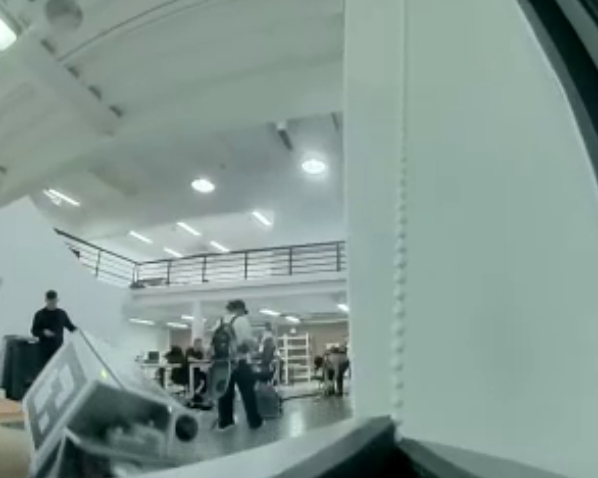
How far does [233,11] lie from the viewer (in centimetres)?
145.0

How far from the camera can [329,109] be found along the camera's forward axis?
1.74m

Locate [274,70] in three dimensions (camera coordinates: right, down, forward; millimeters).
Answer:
(-181, -988, 1799)

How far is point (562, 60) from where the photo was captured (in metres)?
0.23

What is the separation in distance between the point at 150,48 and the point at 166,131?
0.53 m

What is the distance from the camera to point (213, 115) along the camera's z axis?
6.373 ft

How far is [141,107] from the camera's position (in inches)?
82.26

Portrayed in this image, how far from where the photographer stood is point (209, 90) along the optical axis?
193.5cm

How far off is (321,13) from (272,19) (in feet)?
0.81

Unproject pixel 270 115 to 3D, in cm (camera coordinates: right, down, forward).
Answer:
(-18.6, -72.1, 184.2)

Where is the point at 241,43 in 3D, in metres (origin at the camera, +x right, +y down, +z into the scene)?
(-0.356, -1.054, 1.636)

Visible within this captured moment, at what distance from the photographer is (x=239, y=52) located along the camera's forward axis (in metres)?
1.69

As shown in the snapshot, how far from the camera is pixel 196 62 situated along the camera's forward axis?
5.766 ft

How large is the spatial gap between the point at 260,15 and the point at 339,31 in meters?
0.41

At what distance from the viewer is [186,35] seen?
158.6 cm
